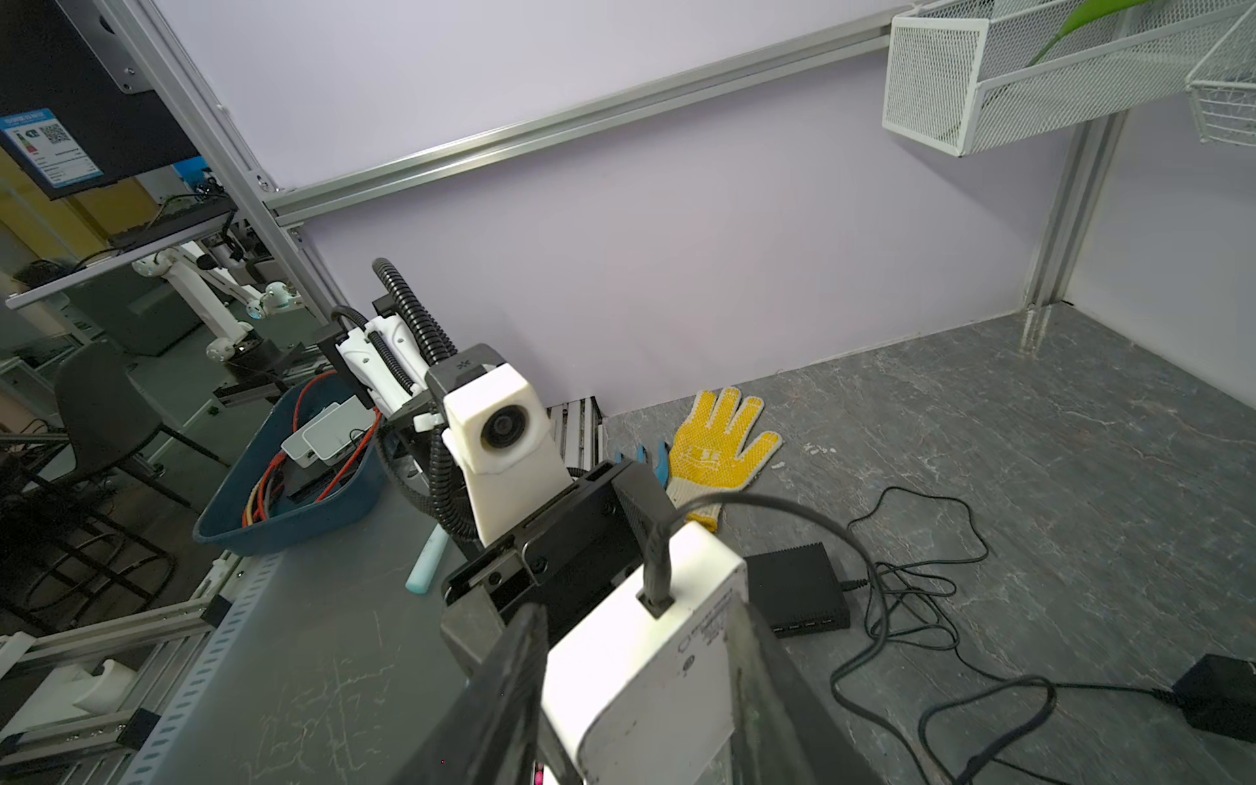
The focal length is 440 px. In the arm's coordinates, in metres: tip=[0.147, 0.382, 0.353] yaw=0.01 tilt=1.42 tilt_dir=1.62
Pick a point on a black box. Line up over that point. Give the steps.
Black box: pixel (796, 593)
Where the gripper would land: below the image
Error right in the image ≈ 0.079 m
Error up in the image ≈ 0.170 m
Image right, in the arm's axes = (cos(yaw), sin(yaw)) = (cos(0.01), sin(0.01)) = (1.000, 0.010)
Image up, in the arm's axes = (-sin(yaw), cos(yaw)) = (-0.010, 1.000)
Move = error right × image right + error up × image up = 0.079 × (1.000, 0.010) + 0.170 × (-0.010, 1.000) = (0.077, 0.171) m
Target = tip + move = (0.147, 0.382) + (0.077, 0.171) = (0.224, 0.553) m
Distance to move = √(0.077² + 0.171²) = 0.188 m
Lined up before the move (within 0.02 m)? 0.188 ≥ 0.02, so no
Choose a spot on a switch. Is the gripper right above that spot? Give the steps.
Switch: pixel (652, 665)
Where the gripper would land: below the image
Error right in the image ≈ -0.003 m
Error up in the image ≈ 0.008 m
Image right, in the arm's axes = (cos(yaw), sin(yaw)) = (cos(0.01), sin(0.01)) = (1.000, 0.010)
Image up, in the arm's axes = (-sin(yaw), cos(yaw)) = (-0.010, 1.000)
Move = error right × image right + error up × image up = -0.003 × (1.000, 0.010) + 0.008 × (-0.010, 1.000) = (-0.003, 0.008) m
Target = tip + move = (0.147, 0.382) + (-0.003, 0.008) = (0.144, 0.390) m
Distance to move = √((-0.003)² + 0.008²) = 0.009 m
Lined up (within 0.02 m)? 0.009 < 0.02, so yes
